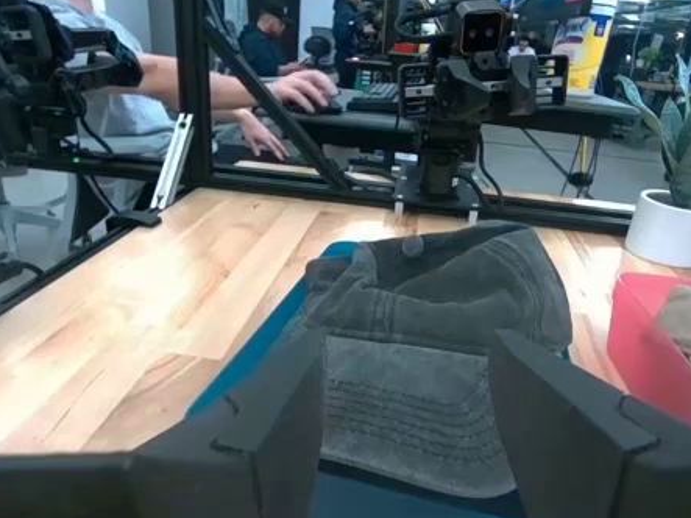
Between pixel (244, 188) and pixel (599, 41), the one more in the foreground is pixel (244, 188).
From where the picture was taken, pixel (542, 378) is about 8.0 centimetres away.
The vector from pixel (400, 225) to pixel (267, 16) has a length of 321.8 centimetres.
